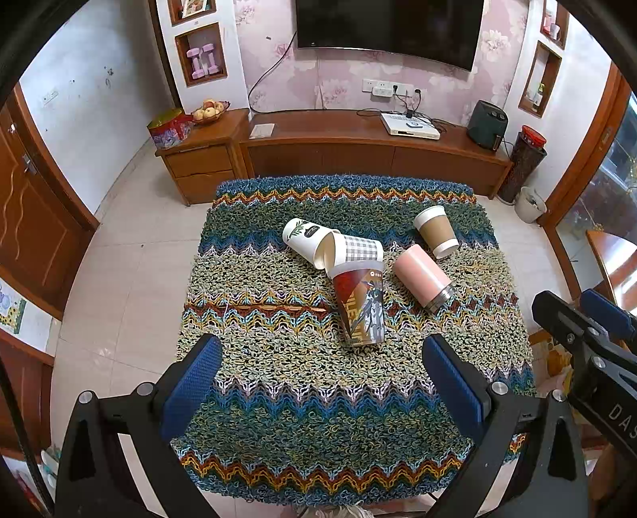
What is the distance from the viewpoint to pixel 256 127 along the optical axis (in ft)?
4.20

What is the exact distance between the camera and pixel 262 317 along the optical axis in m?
0.35

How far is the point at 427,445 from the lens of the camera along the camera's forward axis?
0.790 feet

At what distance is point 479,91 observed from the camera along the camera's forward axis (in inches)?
42.67

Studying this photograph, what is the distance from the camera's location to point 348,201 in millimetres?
471

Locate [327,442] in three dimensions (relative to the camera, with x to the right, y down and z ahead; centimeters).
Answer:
(1.1, 23.6, 25.5)

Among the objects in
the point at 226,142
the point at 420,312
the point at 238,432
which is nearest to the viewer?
the point at 238,432

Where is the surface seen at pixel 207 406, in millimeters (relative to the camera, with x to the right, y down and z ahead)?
(-157, 206, 277)

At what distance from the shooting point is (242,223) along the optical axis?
0.45 m

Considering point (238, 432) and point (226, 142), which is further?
point (226, 142)

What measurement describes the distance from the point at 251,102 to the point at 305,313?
4.677 ft

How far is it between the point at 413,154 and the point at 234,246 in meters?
1.15

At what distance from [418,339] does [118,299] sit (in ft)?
4.92

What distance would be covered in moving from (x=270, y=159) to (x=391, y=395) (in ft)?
4.04

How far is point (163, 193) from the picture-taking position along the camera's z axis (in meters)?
1.52

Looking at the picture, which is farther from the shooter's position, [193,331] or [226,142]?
[226,142]

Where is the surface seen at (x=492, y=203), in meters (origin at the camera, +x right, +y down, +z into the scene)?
(1.276, -0.422, 1.462)

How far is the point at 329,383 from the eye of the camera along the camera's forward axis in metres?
0.30

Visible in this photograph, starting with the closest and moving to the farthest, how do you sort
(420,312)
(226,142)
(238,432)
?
(238,432), (420,312), (226,142)

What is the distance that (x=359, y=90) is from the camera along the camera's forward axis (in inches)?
47.95

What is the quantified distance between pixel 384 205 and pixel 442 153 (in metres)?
1.01

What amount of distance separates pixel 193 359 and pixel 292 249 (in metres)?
0.33

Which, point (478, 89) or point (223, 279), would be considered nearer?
point (223, 279)
